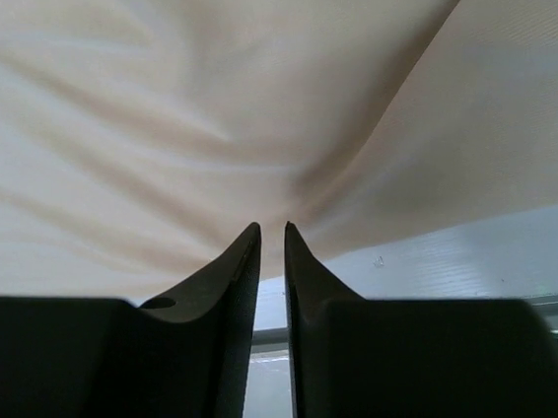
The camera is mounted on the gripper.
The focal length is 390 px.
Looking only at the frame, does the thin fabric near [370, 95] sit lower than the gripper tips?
no
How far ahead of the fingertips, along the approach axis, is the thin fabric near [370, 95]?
30 mm
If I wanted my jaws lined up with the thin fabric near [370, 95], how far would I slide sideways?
35 mm to the right
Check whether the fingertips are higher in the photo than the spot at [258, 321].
yes
